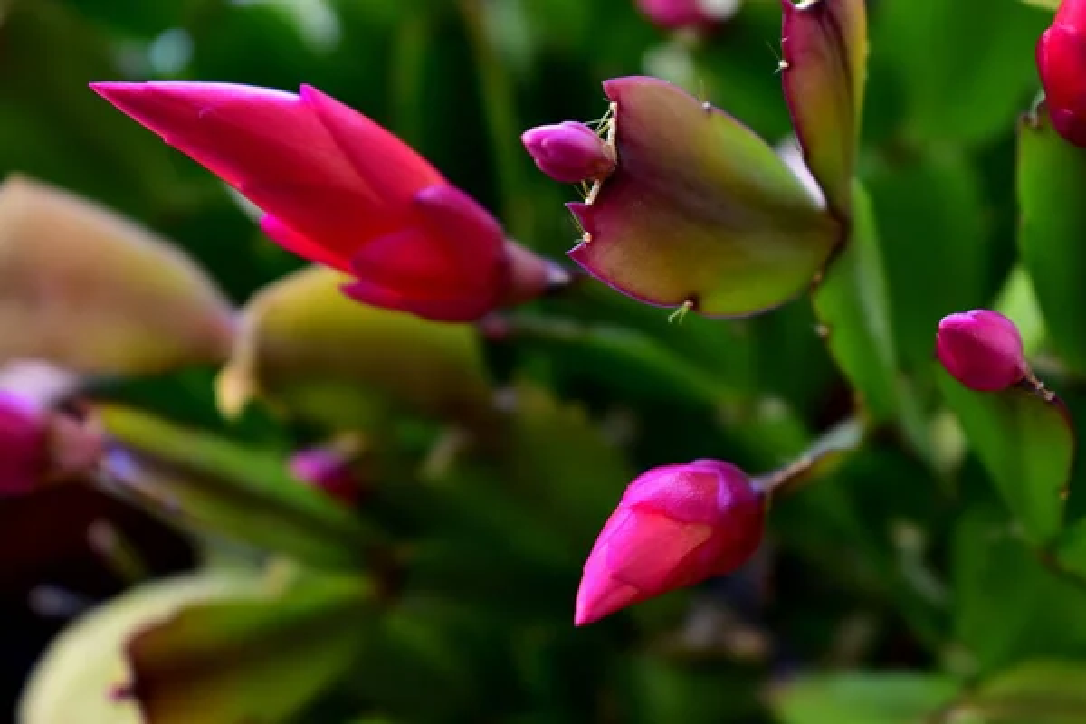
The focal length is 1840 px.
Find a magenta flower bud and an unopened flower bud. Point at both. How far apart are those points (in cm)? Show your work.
Magenta flower bud: pixel (346, 194), depth ~ 19.6 cm
Unopened flower bud: pixel (672, 536), depth ~ 18.5 cm
Offset in the image plane ~ 4.9 cm
Depth offset = 19.6 - 18.5 = 1.1 cm
Distance = sqrt(offset in the image plane**2 + depth offset**2) = sqrt(4.9**2 + 1.1**2) = 5.0 cm
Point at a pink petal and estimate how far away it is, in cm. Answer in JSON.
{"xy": [257, 151], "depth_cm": 19.0}
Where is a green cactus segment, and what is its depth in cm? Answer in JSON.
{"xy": [699, 210], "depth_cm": 19.7}
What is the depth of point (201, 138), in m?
0.187
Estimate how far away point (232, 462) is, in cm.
26.7
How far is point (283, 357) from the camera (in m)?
0.267
